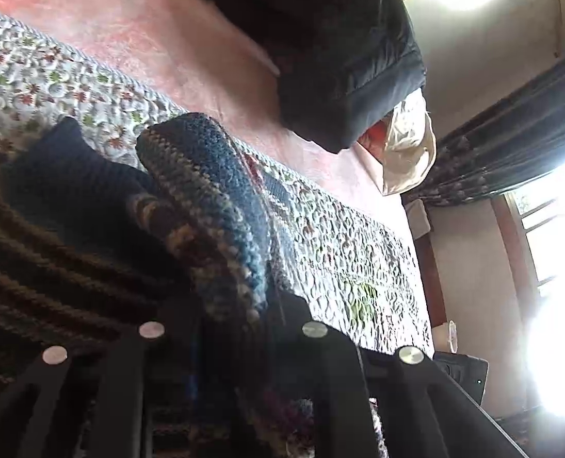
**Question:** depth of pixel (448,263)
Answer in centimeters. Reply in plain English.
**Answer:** Measured from the camera, pixel (448,263) is 226.7 cm away.

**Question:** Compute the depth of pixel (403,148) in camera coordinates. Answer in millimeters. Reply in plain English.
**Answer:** Pixel (403,148) has a depth from the camera of 772 mm.

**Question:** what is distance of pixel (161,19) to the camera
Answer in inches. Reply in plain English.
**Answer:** Seen from the camera, pixel (161,19) lies at a depth of 15.4 in.

